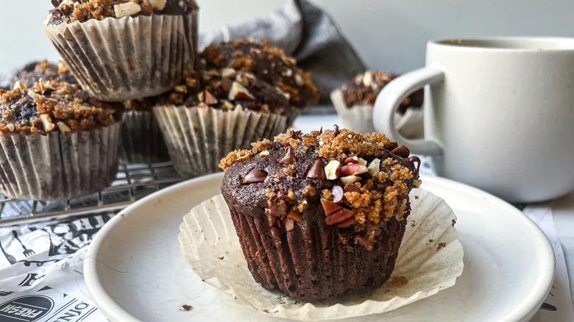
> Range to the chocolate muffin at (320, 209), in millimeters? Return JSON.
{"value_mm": 252}
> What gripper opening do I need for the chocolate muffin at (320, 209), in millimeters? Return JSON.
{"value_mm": 65}
